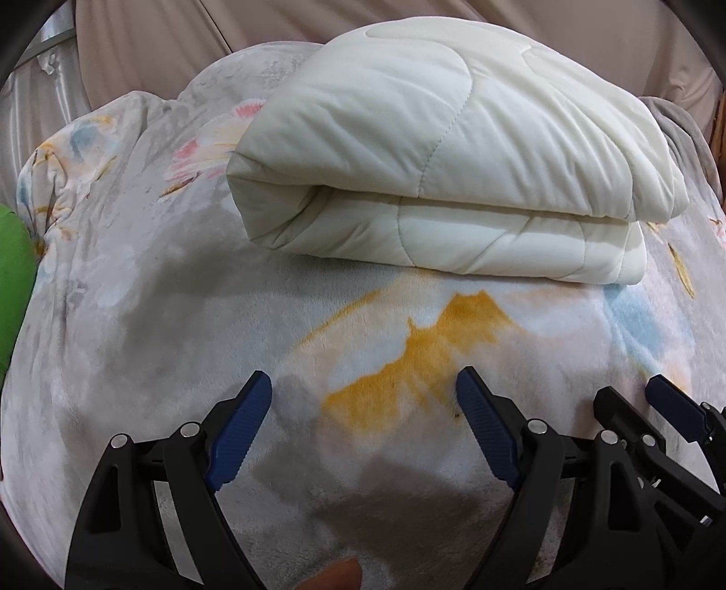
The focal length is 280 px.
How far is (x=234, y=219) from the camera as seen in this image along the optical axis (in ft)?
0.564

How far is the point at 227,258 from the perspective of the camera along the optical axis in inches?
5.94

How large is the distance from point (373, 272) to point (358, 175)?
0.057m

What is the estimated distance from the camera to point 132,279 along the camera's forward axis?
0.489 feet

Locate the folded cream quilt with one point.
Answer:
(436,149)

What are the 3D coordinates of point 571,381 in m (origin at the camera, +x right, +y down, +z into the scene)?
(0.097, 0.039, 0.100)

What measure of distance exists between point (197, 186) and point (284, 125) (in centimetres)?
18.3

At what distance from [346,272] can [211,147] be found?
24.6 cm

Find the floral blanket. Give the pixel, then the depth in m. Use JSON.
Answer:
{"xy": [159, 362], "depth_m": 0.114}

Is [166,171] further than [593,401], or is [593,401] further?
[166,171]

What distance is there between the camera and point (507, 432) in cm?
6.7

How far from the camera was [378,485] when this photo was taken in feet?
0.280

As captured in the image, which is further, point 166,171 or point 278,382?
point 166,171

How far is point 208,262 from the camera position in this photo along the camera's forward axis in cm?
15.1

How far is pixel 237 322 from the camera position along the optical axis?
12.7 cm

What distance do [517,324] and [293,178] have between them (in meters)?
0.113

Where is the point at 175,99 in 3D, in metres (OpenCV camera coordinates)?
(-0.334, -0.355, 0.322)

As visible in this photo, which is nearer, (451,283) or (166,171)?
(451,283)

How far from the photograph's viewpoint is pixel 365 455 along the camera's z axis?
0.092m
